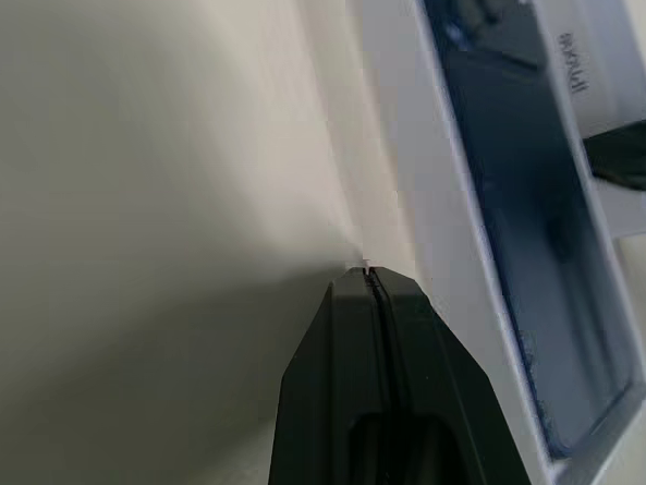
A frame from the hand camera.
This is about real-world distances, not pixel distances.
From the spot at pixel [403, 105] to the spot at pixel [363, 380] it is 0.078 metres.
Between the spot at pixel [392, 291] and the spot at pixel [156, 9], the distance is 0.073 metres.
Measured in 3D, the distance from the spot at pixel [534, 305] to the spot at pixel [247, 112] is 0.089 metres.
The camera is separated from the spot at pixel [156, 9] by 0.086 metres.
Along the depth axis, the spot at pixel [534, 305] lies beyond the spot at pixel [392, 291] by 0.038 metres.
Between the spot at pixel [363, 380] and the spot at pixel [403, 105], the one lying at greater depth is the spot at pixel [403, 105].
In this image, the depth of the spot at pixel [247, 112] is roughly 0.096 metres.
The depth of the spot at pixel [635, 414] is 0.141 metres.
